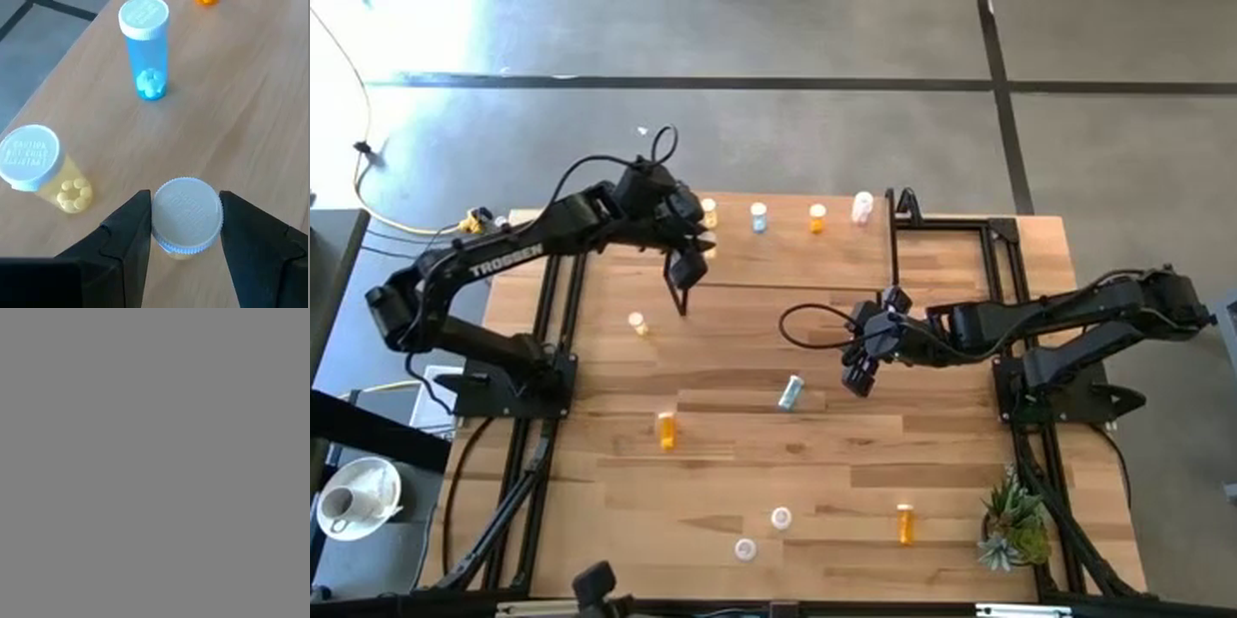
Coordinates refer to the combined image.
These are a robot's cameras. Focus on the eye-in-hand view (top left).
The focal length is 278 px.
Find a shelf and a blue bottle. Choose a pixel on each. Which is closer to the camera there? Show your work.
Shelf: at (257, 103), depth ≈ 18.9 cm
Blue bottle: at (146, 50), depth ≈ 15.3 cm
Depths: 15.3 < 18.9
Answer: blue bottle
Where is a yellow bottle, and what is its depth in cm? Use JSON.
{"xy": [41, 168], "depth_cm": 10.9}
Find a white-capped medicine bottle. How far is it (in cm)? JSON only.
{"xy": [186, 216], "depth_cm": 9.4}
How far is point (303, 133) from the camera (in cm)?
17.8
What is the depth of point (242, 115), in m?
0.186
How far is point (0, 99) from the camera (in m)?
1.409
